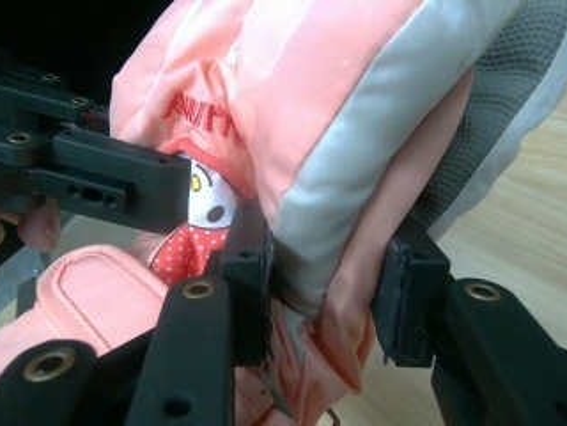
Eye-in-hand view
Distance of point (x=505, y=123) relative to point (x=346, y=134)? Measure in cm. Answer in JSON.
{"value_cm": 5.0}
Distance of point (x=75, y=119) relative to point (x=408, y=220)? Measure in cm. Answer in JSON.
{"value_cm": 11.6}
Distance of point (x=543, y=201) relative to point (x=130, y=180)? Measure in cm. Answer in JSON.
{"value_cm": 30.0}
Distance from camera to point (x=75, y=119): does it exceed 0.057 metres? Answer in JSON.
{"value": true}
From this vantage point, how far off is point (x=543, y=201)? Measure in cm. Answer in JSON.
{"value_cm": 28.7}
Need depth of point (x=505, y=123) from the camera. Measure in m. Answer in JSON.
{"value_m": 0.091}
